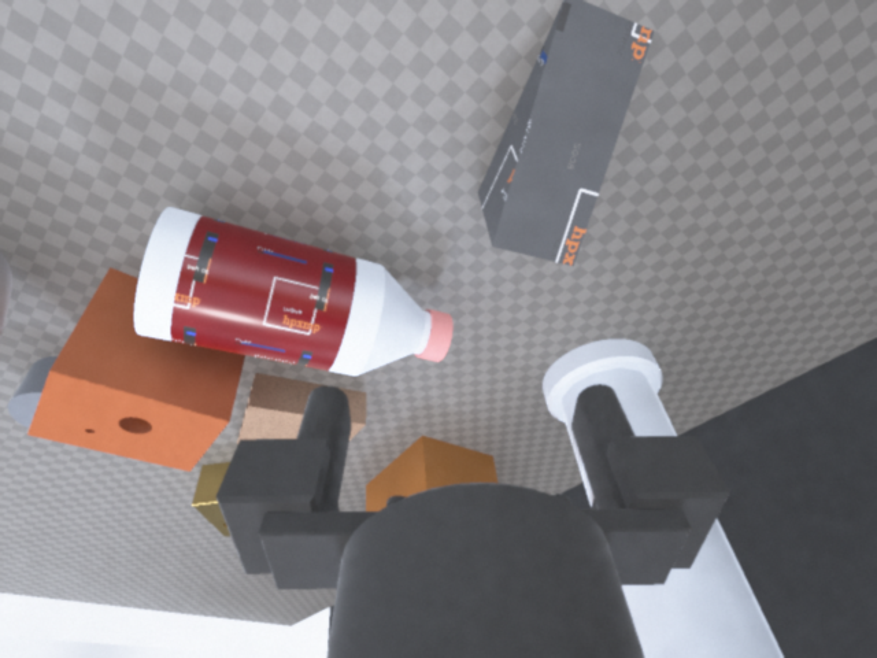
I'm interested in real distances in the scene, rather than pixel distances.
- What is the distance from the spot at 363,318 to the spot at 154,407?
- 11.9 cm
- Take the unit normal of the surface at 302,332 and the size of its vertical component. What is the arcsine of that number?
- 71°
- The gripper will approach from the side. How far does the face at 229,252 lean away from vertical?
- 16°
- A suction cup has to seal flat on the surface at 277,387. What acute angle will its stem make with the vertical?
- 90°
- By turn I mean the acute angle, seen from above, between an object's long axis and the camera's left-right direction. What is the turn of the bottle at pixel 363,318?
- 23°
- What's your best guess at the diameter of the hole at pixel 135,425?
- 1.6 cm
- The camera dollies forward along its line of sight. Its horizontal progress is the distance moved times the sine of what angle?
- 46°
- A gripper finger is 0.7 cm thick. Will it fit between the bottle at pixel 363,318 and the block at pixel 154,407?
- yes
